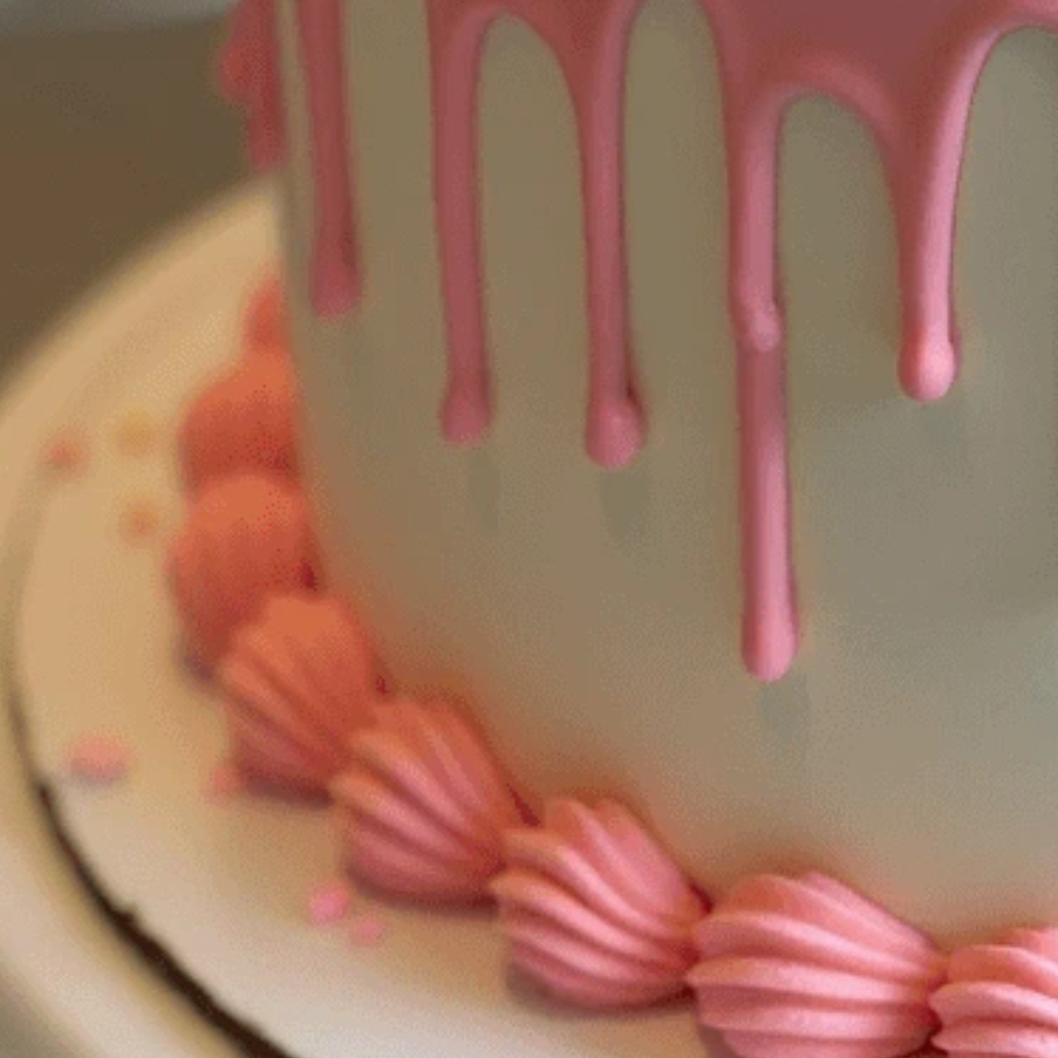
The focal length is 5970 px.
The distance from the camera to the pink frosting shell at pixel [813, 980] is 51 centimeters.
